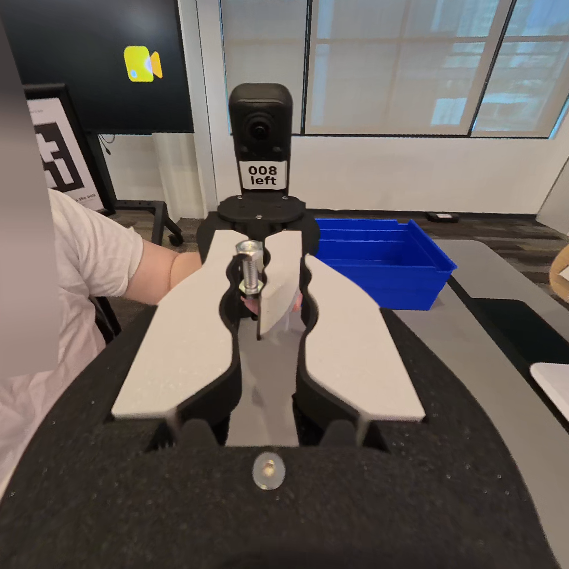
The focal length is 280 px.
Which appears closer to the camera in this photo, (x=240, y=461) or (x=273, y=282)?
(x=240, y=461)

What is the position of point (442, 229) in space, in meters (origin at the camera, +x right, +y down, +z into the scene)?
(1.525, -0.536, 2.751)

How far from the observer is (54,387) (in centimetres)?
32.0

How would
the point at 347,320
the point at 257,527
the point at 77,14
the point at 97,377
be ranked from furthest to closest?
the point at 77,14 > the point at 347,320 > the point at 97,377 > the point at 257,527

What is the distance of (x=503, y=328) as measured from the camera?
1.640 feet

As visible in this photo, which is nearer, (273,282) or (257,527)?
(257,527)

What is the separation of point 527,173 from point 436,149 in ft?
3.052

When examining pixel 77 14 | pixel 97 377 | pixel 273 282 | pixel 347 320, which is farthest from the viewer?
pixel 77 14

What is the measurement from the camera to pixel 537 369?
16.63 inches

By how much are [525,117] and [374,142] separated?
1321 millimetres

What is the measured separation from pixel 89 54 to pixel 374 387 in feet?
6.192

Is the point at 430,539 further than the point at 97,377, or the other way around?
the point at 97,377

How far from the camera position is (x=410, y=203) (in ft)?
9.661

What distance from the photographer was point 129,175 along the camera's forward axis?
9.124 ft

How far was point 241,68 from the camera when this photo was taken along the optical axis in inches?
93.97

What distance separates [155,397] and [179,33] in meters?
1.721

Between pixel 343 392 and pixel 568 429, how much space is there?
463 millimetres

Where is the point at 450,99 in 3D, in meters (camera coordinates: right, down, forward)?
(1.471, -1.656, 2.507)

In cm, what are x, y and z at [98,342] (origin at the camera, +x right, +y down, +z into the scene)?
(-27.6, 8.5, 39.5)

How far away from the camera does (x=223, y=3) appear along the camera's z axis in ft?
7.097

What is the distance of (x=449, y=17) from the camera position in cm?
221.7

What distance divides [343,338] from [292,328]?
0.409 m

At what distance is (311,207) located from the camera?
117.21 inches
